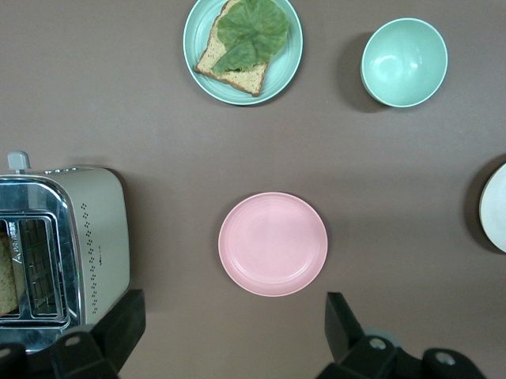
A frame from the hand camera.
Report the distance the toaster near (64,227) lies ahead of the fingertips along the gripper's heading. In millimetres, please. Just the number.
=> 236
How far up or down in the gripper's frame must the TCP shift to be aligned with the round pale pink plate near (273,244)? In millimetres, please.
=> down: 71
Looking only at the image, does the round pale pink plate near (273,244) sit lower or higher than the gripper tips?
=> higher
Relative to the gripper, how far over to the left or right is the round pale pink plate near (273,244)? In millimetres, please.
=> right: 43
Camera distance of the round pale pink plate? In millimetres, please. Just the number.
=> 577
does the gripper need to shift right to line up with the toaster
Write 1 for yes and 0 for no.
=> 0
